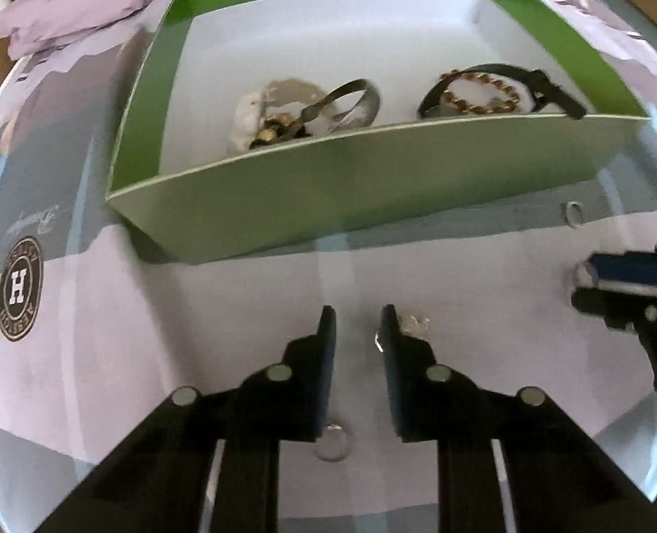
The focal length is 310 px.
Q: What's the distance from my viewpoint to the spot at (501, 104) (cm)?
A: It's roughly 16.6 cm from the lens.
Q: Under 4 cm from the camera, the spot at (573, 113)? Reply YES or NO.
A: NO.
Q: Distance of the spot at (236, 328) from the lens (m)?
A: It's 0.141 m away.
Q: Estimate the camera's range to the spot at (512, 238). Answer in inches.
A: 5.9 in, roughly.
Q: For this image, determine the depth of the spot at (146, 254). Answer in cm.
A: Somewhere near 15.4 cm.
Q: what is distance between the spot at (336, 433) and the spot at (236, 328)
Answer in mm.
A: Roughly 66 mm in a straight line.
